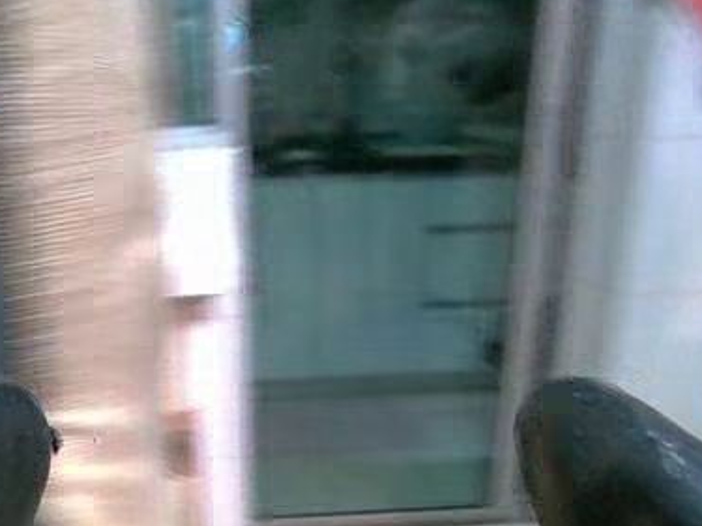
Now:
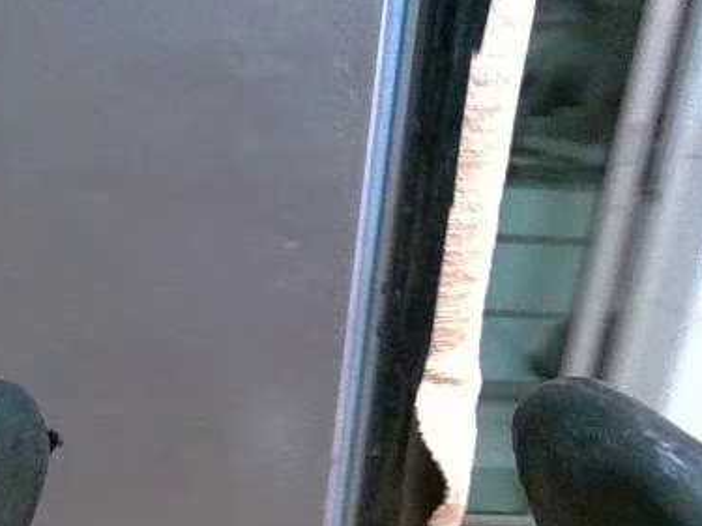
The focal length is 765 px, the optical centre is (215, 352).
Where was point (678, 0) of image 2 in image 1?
out of view
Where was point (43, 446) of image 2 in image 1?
on the gripper
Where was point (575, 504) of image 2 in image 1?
on the gripper
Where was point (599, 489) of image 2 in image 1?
on the gripper
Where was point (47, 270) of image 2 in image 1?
out of view
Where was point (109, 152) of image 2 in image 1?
out of view
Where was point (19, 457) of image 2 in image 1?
on the gripper
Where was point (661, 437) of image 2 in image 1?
on the gripper
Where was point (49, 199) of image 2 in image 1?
out of view
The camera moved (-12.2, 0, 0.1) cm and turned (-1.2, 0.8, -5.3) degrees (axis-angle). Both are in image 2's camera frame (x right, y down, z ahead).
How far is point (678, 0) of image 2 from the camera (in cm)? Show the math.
Same point in image 1: out of view, so can't triangulate
Depth ≈ 116.0 cm
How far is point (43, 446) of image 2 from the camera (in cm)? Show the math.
Same point in image 1: it moves with the camera, so can't triangulate
Depth ≈ 10.0 cm
